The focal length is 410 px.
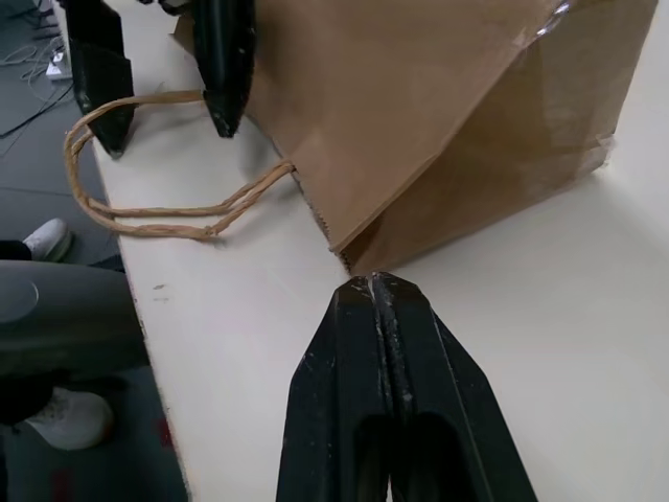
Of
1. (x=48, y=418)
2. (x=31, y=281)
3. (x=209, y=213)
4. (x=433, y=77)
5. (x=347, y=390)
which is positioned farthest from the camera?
(x=48, y=418)

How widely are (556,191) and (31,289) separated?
36.3cm

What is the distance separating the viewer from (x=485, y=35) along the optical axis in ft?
0.377

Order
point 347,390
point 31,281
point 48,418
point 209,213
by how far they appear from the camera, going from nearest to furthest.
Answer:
point 347,390
point 209,213
point 31,281
point 48,418

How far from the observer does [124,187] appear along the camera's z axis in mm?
200

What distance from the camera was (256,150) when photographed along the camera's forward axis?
208mm

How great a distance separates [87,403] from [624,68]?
0.865 metres

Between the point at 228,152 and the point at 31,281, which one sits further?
the point at 31,281

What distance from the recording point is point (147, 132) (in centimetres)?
22.0

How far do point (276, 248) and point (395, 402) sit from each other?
123 mm

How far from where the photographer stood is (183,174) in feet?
0.667

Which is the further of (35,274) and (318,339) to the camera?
(35,274)

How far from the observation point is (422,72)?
0.425ft

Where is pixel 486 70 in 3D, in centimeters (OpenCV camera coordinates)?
(4.3, -5.0, 11.4)

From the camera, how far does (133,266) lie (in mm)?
177

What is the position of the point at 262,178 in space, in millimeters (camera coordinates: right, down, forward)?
(-30, -32, 183)

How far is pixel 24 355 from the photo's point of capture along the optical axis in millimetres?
306

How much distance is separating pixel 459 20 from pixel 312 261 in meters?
0.100

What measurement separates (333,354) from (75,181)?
0.592 feet

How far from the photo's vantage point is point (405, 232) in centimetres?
15.4

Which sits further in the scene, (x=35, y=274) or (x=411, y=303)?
(x=35, y=274)

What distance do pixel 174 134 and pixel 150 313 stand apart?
0.102 metres

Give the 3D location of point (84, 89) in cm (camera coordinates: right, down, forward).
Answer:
(-12.1, -7.8, 20.0)
